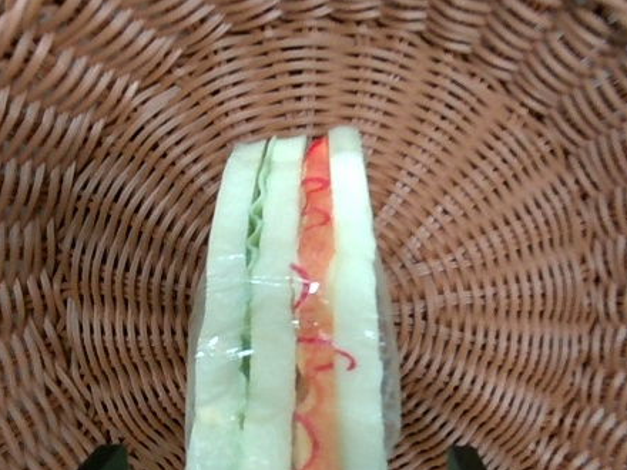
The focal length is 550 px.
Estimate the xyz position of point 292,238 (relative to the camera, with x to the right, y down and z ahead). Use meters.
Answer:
(-0.006, 0.001, 0.161)

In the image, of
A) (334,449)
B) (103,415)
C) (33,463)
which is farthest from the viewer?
(103,415)

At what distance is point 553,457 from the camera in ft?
0.715

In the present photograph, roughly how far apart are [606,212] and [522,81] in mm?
59

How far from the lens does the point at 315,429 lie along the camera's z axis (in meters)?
0.130

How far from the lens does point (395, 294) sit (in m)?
0.217

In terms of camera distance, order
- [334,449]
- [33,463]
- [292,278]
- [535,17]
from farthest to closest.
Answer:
[33,463]
[535,17]
[292,278]
[334,449]

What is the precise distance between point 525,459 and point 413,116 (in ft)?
0.492

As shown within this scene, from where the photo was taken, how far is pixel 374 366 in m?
0.141

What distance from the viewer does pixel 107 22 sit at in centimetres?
18.8

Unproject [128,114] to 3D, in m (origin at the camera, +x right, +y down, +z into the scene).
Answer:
(-0.070, -0.045, 0.216)

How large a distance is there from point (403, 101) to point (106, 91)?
0.357 feet

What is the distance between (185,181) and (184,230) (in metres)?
0.019

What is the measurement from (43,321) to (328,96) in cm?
14.4

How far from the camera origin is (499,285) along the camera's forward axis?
214mm

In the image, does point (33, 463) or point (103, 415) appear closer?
point (33, 463)

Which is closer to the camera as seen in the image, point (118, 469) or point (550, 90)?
point (118, 469)

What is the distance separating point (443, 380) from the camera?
221 millimetres

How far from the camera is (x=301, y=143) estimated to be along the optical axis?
189 millimetres

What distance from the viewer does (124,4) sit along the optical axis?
186 mm

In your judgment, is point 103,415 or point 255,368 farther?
point 103,415

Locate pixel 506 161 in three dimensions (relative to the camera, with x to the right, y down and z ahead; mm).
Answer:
(73, -28, 210)

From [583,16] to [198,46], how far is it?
0.131m
